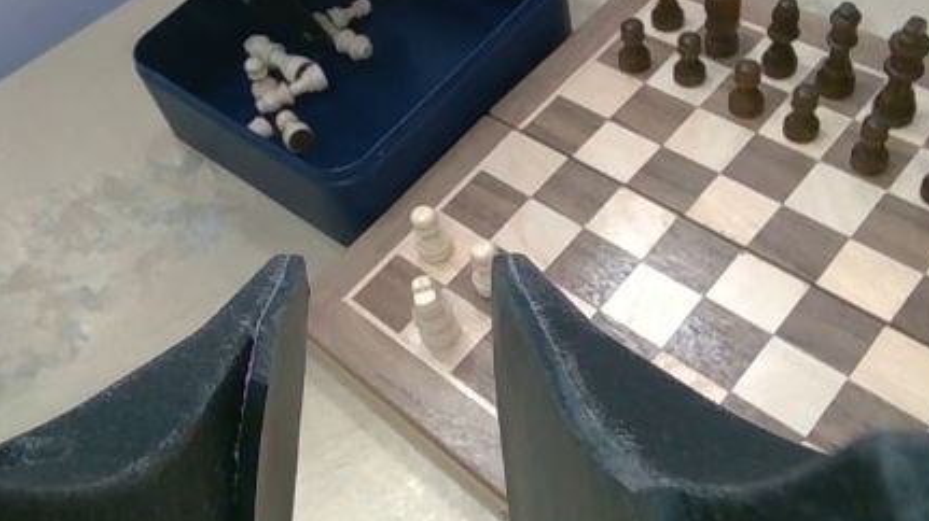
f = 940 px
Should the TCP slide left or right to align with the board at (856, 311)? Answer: right
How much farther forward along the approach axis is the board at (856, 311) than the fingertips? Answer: 102 mm
